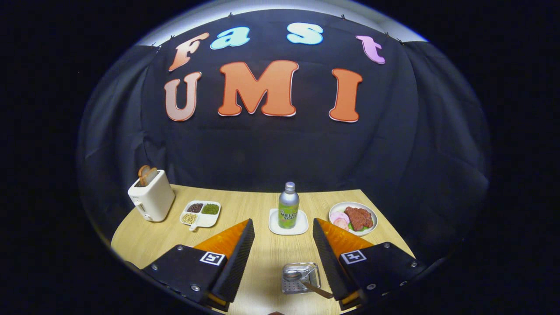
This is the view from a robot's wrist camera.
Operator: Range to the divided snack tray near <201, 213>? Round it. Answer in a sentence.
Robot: Measured from the camera, the divided snack tray near <201, 213> is 46 centimeters away.
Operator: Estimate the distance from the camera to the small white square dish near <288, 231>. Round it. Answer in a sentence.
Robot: Looking through the camera, the small white square dish near <288, 231> is about 43 centimeters away.
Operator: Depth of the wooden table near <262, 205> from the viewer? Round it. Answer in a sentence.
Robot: The distance between the lens and the wooden table near <262, 205> is 57 centimeters.
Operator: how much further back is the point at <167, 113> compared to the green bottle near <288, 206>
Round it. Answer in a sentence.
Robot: Behind the green bottle near <288, 206>, at a greater camera distance, sits the point at <167, 113>, by 19 centimeters.
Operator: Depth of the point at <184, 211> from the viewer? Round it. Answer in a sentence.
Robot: Seen from the camera, the point at <184, 211> lies at a depth of 45 centimeters.
